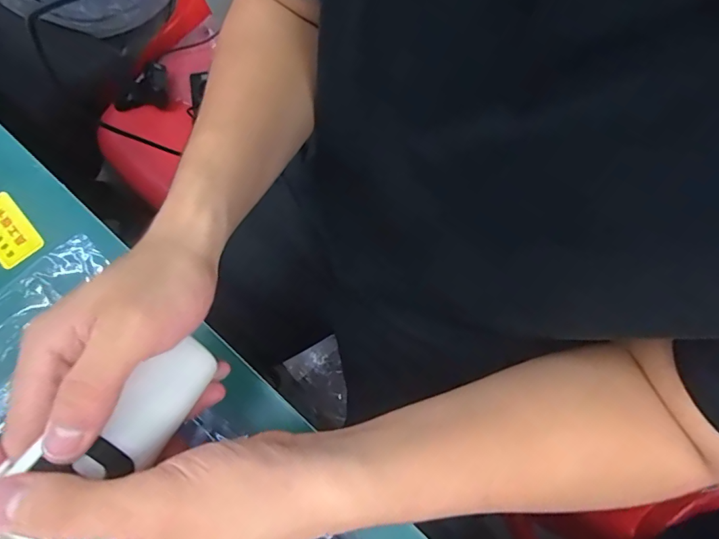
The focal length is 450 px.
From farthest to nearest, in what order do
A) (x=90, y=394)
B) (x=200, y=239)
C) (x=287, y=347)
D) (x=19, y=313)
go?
(x=287, y=347) → (x=19, y=313) → (x=200, y=239) → (x=90, y=394)

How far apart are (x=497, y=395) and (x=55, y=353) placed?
229mm

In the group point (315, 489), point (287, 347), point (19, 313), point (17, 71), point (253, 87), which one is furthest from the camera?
point (17, 71)

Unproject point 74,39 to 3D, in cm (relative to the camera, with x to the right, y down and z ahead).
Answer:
(-39.0, -31.4, 59.3)

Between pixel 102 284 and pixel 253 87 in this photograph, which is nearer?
pixel 102 284

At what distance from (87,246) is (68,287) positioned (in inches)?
1.41

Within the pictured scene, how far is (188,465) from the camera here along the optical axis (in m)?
0.18

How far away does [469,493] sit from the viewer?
232 mm

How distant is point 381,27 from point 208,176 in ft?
0.42

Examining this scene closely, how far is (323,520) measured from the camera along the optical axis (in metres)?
0.20

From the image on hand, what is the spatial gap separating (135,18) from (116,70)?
8.3cm

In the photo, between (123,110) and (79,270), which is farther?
(123,110)

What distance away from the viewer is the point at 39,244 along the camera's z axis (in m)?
0.35

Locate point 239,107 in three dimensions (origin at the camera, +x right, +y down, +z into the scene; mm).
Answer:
(-78, -104, 287)

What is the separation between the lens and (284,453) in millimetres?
204

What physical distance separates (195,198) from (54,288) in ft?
0.61

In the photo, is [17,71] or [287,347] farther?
[17,71]

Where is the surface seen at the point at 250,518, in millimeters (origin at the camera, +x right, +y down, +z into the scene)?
(-45, 102, 182)

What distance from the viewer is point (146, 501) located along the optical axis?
6.36 inches

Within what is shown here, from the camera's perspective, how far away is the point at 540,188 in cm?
23.5

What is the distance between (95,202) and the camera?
3.561 ft

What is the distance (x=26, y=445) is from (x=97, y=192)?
1.08 m

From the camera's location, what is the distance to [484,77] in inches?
8.89
